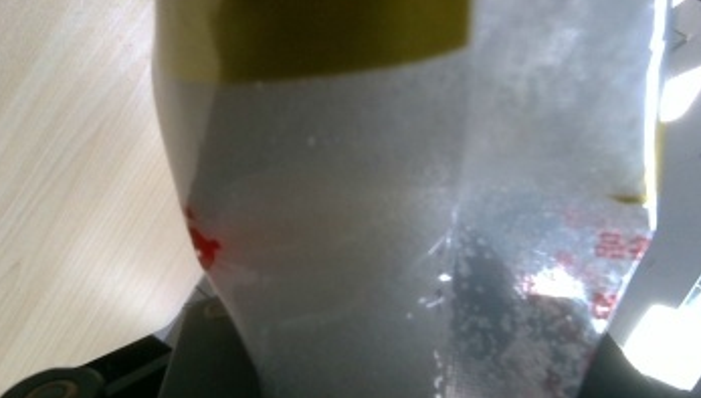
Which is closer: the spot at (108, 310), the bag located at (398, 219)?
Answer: The bag located at (398, 219)
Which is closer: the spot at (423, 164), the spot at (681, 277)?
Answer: The spot at (423, 164)
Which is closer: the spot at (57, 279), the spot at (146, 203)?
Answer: The spot at (57, 279)
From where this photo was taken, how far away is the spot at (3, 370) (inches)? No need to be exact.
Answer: About 12 inches
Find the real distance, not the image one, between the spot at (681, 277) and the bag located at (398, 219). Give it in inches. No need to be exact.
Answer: About 95 inches
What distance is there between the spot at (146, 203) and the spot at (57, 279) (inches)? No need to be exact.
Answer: About 4 inches
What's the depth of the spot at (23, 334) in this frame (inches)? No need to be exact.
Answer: About 12 inches
